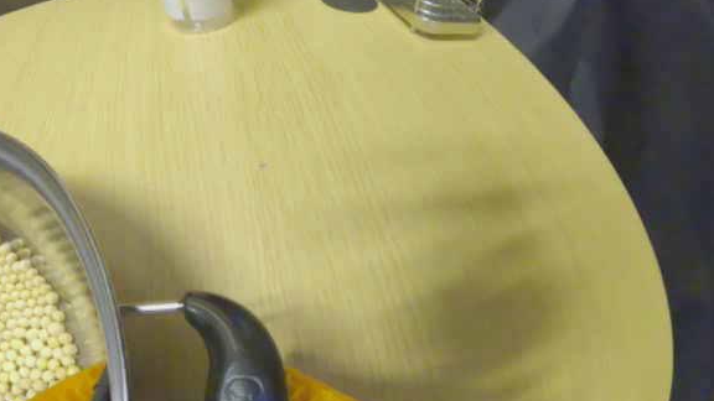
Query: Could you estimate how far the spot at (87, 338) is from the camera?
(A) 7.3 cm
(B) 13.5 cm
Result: B
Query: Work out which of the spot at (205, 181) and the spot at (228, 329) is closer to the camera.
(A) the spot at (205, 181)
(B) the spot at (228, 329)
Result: B
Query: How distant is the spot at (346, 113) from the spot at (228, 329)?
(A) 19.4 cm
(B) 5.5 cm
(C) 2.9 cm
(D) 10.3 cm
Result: A
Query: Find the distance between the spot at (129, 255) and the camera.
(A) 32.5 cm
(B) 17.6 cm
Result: B
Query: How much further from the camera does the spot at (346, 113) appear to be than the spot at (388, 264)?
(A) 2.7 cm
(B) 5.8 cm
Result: B
